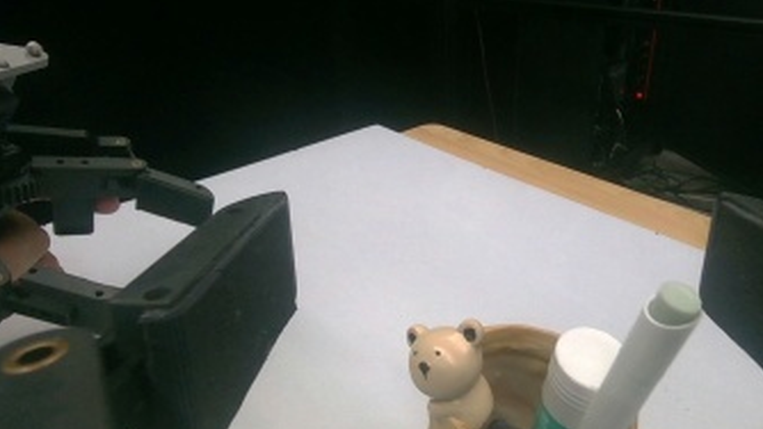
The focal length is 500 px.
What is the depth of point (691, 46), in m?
1.796
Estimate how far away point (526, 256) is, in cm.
40.1
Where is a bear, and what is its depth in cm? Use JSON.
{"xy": [448, 377], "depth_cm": 17.2}
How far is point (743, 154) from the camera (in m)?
1.691
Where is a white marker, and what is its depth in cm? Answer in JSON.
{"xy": [670, 316], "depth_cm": 12.0}
